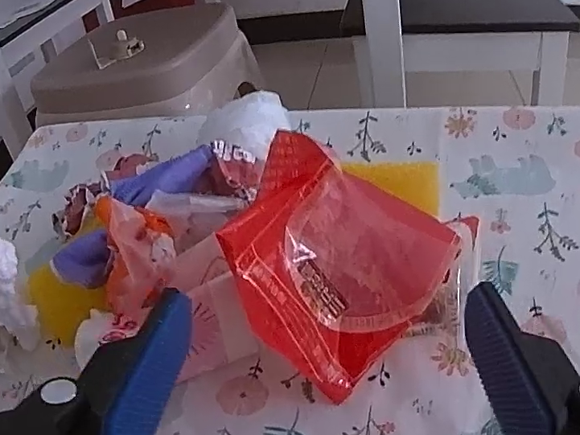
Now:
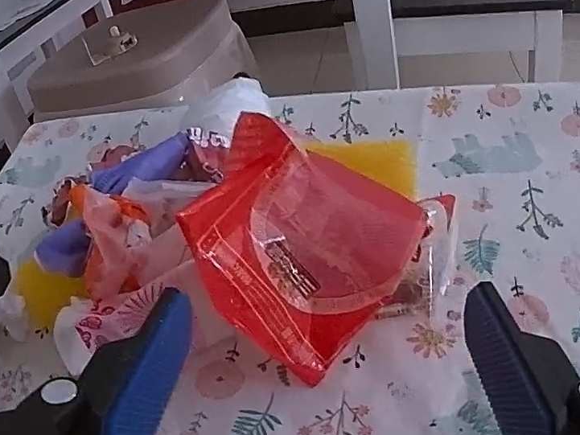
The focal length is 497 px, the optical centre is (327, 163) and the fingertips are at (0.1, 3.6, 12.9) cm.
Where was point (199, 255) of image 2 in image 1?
[237, 274]
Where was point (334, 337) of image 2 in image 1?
[362, 355]
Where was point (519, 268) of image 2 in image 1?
[537, 289]
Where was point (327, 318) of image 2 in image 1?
[356, 336]
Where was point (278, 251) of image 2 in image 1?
[310, 269]
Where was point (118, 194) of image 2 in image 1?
[142, 207]
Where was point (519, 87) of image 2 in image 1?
[533, 110]
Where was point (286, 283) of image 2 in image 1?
[317, 301]
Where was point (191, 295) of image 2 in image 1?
[219, 309]
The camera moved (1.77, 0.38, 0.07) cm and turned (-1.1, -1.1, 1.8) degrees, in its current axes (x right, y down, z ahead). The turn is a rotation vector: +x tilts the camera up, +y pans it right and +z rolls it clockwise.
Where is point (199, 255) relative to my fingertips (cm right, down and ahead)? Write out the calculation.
In image 1: (237, 274)
Lens distortion: small
Corrected for the turn = (237, 274) rotated by (1.1, 1.1, -1.8) degrees = (251, 266)
Disparity in x = 251 - 199 = 52 px
Pixels from centre = 251 - 327 = -76 px
Depth = (focal length * move right - pixels from centre * move ahead) / disparity = (497 * 1.77 - (-76) * 0.07) / 52 = (879.69 - (-5.32)) / 52 = 885.01 / 52 = 17.0 cm
Right of the camera ≈ -4.5 cm
Down from the camera ≈ 3.3 cm
From the fingertips = (right, down, depth) - fingertips = (-4.5, 3.3, 17.0) - (0.1, 3.6, 12.9) = (-4.6, -0.3, 4.1) cm
If I closed now, would that point be between the fingertips? no
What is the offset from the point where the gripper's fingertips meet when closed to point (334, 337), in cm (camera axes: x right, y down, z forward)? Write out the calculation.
In image 1: (362, 355)
Lens distortion: small
Corrected for the turn = (362, 355) rotated by (1.1, 1.1, -1.8) degrees = (377, 343)
Disparity in x = 377 - 334 = 43 px
Pixels from centre = 377 - 327 = 50 px
Depth = (focal length * move right - pixels from centre * move ahead) / disparity = (497 * 1.77 - 50 * 0.07) / 43 = (879.69 - 3.5) / 43 = 876.19 / 43 = 20.4 cm
Right of the camera ≈ 0.3 cm
Down from the camera ≈ 7.4 cm
From the fingertips = (right, down, depth) - fingertips = (0.3, 7.4, 20.4) - (0.1, 3.6, 12.9) = (0.2, 3.8, 7.5) cm
If I closed now, would that point be between the fingertips? no
